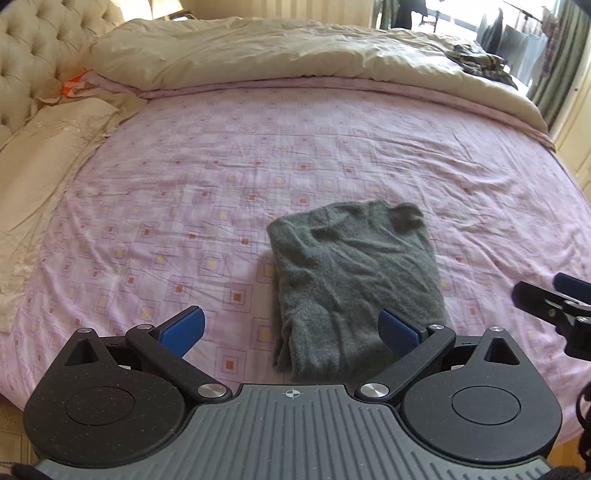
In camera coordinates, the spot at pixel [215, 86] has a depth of 655 mm.
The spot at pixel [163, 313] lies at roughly 307 mm from the camera.
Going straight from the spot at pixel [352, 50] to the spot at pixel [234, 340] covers 770 mm.
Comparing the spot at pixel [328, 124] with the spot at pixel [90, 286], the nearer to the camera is the spot at pixel [90, 286].
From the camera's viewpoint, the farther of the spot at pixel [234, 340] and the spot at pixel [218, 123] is the spot at pixel [218, 123].
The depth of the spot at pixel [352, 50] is 620 mm.
